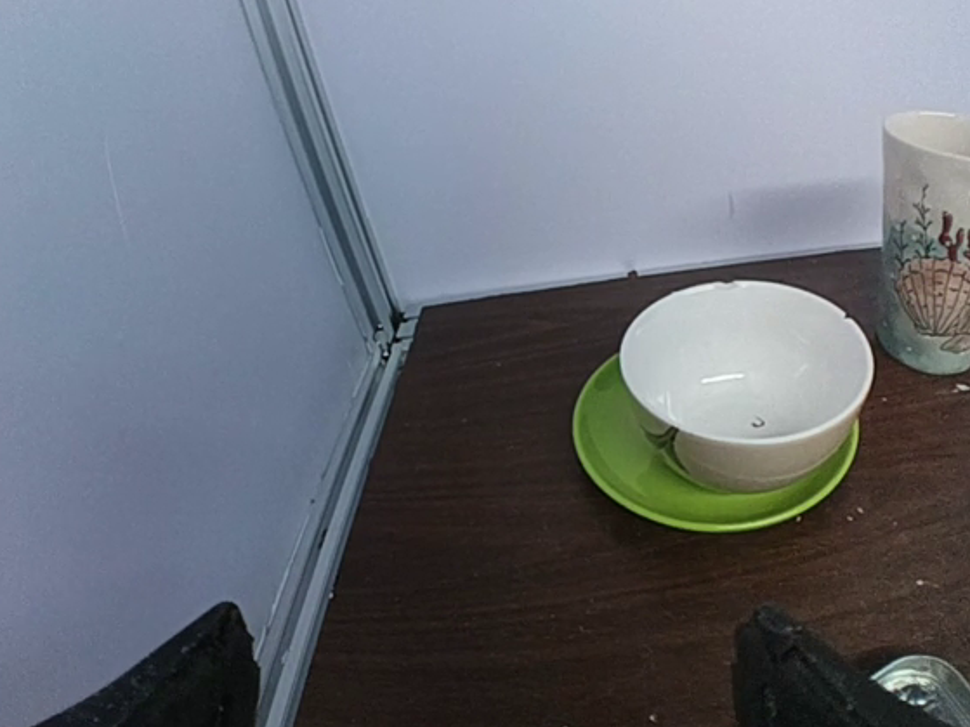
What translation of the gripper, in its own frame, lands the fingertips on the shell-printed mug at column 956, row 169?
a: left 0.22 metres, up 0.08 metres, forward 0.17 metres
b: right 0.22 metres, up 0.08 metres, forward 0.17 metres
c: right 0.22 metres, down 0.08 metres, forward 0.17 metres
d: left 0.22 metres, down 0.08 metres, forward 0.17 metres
b

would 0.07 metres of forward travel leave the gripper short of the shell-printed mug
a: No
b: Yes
b

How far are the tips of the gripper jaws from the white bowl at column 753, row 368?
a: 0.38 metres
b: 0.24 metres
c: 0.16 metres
b

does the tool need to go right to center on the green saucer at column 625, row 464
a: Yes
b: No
a

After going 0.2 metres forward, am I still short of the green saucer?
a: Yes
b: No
b

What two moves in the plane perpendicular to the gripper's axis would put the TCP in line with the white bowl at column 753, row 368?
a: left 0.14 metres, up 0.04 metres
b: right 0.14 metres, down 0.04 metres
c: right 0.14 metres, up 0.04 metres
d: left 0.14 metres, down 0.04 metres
b

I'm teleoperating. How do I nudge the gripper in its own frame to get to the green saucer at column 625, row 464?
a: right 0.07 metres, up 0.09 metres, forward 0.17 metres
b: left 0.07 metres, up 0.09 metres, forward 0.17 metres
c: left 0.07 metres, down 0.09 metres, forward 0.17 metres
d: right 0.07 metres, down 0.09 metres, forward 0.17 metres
d

